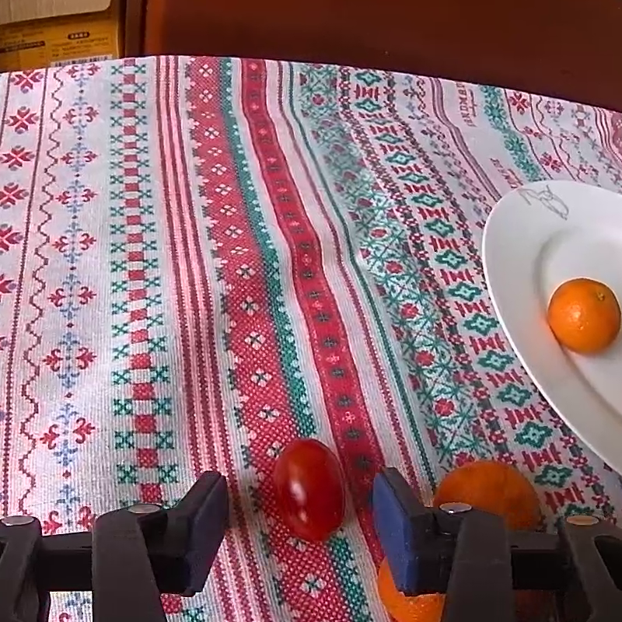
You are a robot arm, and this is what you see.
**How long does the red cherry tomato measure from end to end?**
That's around 30 millimeters.

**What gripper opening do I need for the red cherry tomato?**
Somewhere near 20 millimeters.

